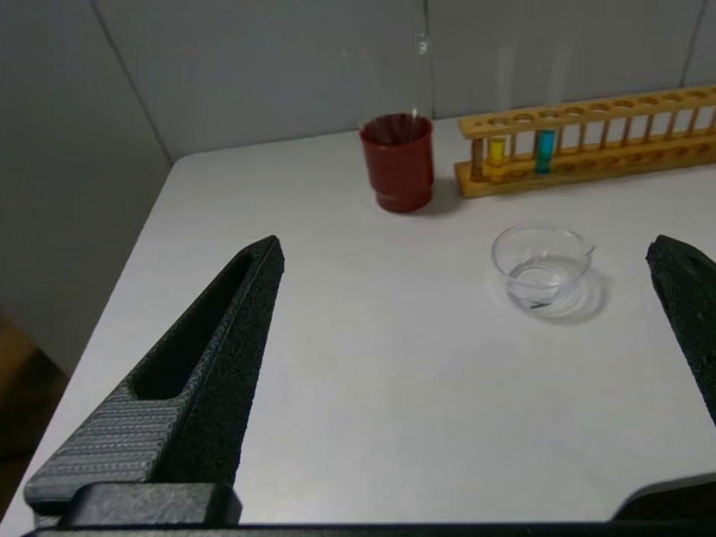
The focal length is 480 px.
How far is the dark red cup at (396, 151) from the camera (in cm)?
55.3
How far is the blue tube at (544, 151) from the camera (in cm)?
58.7
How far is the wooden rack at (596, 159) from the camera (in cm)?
56.6
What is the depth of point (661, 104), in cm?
52.7
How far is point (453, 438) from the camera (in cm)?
35.5
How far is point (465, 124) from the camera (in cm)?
52.8
